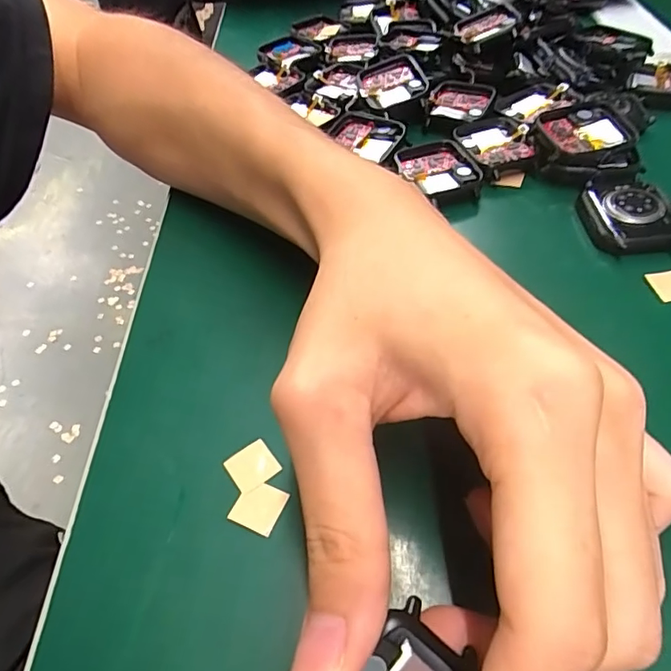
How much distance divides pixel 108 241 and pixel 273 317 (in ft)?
4.588

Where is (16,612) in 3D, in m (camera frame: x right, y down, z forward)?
(-0.185, 0.161, 0.278)

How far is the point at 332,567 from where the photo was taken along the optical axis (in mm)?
109

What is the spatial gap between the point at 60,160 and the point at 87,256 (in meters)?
0.524

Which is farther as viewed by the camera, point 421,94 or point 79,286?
point 79,286

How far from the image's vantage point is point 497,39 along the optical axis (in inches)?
12.12

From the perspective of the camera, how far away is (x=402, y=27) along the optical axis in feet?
1.139

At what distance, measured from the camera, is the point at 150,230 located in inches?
56.72

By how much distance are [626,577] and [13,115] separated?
0.318m

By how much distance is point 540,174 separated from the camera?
0.254 m

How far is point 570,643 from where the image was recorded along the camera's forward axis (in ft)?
0.286

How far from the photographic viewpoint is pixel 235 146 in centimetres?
20.2

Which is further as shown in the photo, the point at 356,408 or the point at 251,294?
the point at 251,294

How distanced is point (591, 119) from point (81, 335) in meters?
1.210

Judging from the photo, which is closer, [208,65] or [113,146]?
[208,65]

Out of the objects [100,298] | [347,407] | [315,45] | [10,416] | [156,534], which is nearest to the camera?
[347,407]

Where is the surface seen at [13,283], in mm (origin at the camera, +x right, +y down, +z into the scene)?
(-874, -139, 1329)

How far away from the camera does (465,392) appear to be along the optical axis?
10.5cm

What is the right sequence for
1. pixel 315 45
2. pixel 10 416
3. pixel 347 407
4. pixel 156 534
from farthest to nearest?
pixel 10 416 → pixel 315 45 → pixel 156 534 → pixel 347 407

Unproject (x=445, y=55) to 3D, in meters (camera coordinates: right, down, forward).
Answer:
(0.070, -0.178, 0.321)

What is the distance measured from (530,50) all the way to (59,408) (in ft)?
3.585

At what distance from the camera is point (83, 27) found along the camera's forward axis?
27.2 cm

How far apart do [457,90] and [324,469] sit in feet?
0.891
